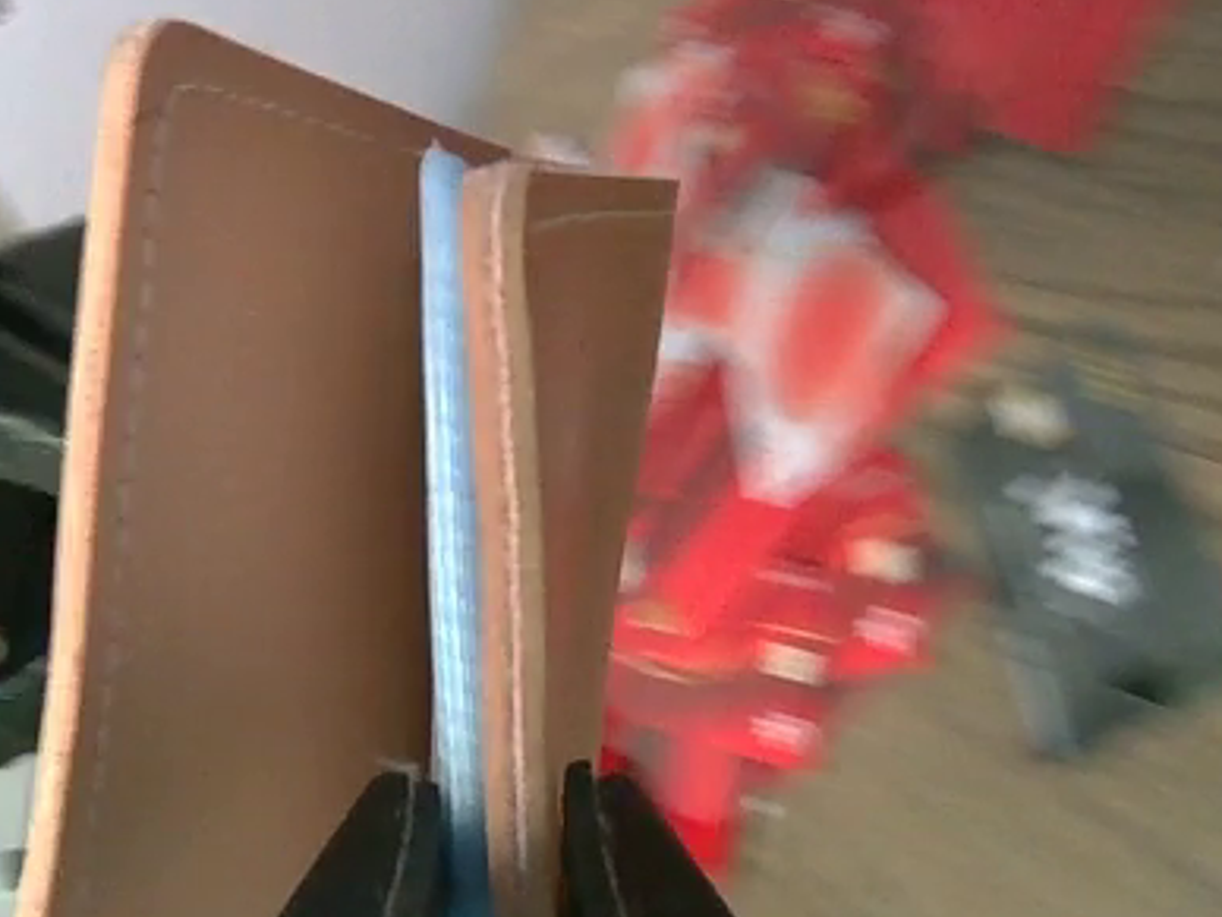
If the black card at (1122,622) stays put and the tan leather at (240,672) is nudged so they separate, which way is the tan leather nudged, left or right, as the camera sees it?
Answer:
Left.
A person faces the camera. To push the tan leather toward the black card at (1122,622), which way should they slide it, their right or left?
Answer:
Left.
